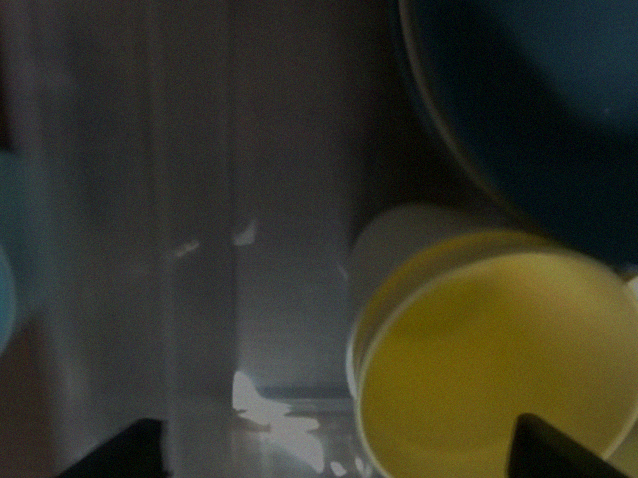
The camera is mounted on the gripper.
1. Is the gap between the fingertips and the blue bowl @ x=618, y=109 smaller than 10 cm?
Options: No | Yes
No
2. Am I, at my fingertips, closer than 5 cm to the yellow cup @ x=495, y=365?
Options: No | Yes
No
